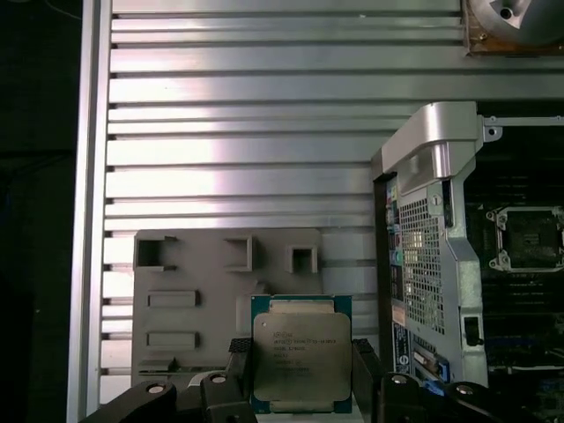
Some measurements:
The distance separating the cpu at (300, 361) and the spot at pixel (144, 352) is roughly 31 cm.
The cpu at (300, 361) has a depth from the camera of 15 cm.
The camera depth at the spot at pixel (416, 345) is 35 cm.
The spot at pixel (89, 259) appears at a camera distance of 42 cm.
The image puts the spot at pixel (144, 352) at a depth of 40 cm.
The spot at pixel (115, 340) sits 41 cm from the camera.
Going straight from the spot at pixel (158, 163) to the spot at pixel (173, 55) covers 14 cm.
